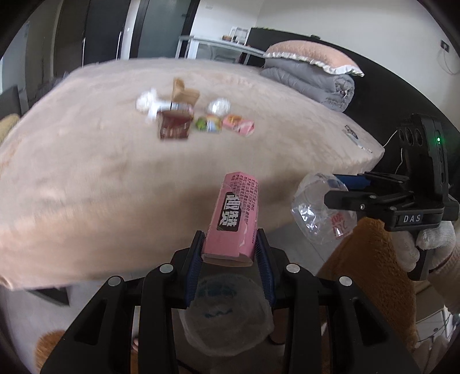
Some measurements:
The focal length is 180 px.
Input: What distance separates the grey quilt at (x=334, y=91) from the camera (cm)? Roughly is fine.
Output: From the viewpoint of this photo, the grey quilt at (x=334, y=91) is 92 cm away.
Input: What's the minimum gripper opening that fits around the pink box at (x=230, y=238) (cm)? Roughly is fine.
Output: The physical width of the pink box at (x=230, y=238) comes out to 3 cm.
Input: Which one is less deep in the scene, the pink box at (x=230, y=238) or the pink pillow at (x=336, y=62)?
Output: Measured from the camera, the closer of the pink box at (x=230, y=238) and the pink pillow at (x=336, y=62) is the pink box.
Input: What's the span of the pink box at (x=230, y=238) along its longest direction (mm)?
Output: The estimate for the length of the pink box at (x=230, y=238) is 67 mm.
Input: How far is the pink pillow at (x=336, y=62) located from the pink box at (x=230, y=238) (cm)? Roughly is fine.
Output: The pink box at (x=230, y=238) lies at a distance from the pink pillow at (x=336, y=62) of about 120 cm.
